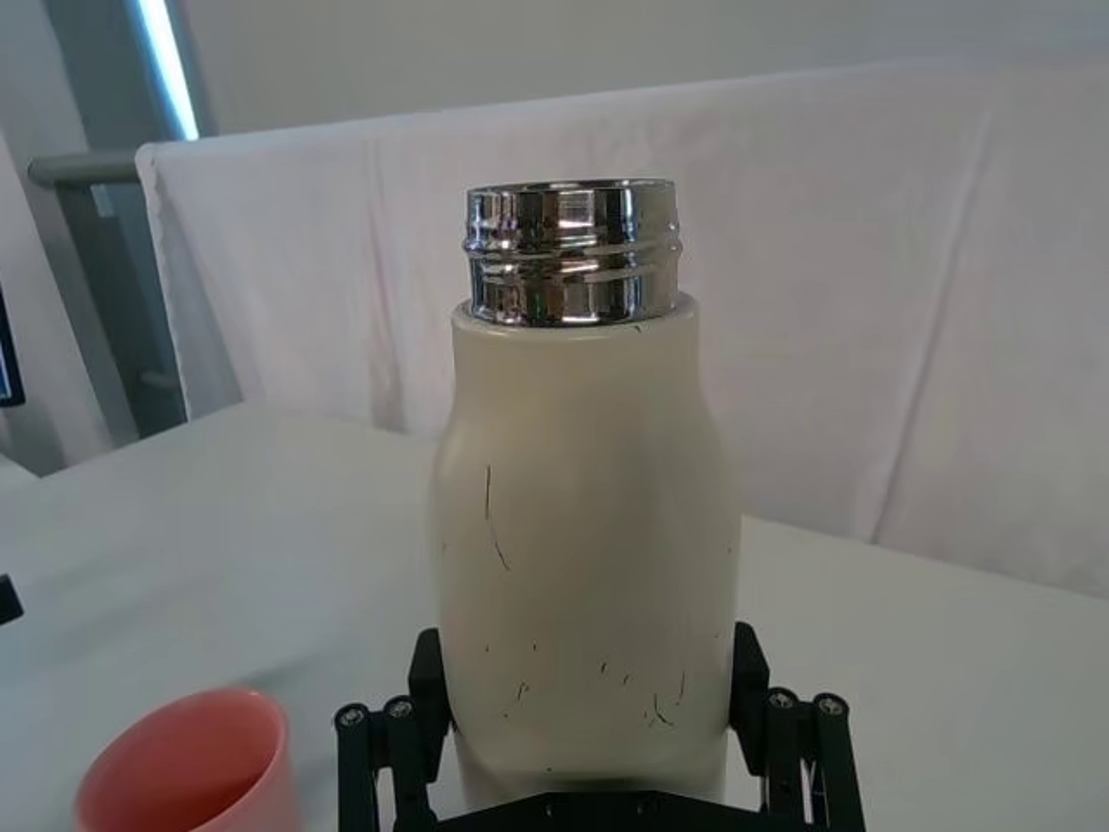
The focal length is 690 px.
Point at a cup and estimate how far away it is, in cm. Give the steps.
Location: (181, 763)
Opposite edges: (96, 760), (290, 760)
Span in pixels = 290 - 96 = 194 px
Physical span ≈ 7.0 cm
Depth = focal length · physical span / span in pixels = 690 · 7.0 / 194 = 24.9 cm
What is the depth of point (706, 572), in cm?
13.0
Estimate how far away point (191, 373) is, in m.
0.968
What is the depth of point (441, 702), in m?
0.151
